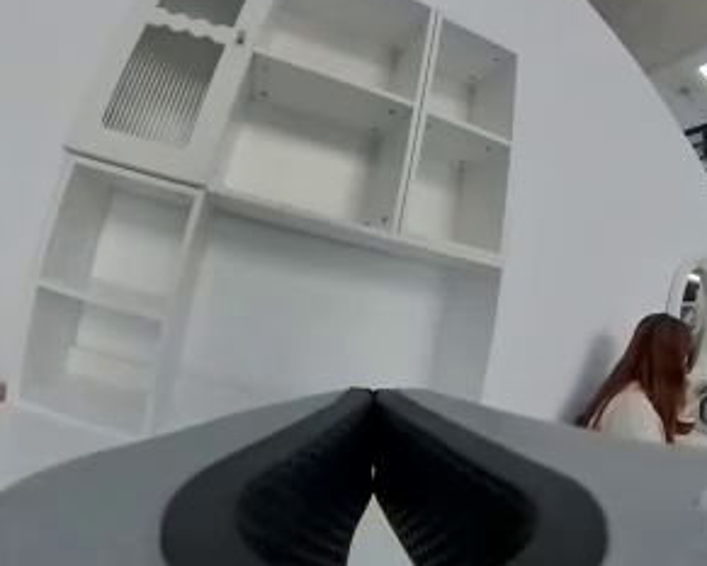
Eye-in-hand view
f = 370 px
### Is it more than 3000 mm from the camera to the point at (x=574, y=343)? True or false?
False.

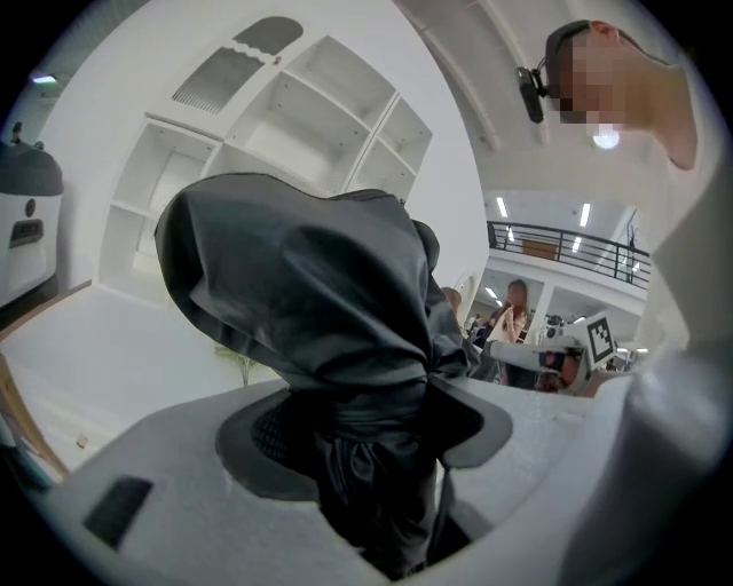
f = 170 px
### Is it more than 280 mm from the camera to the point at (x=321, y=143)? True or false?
True.

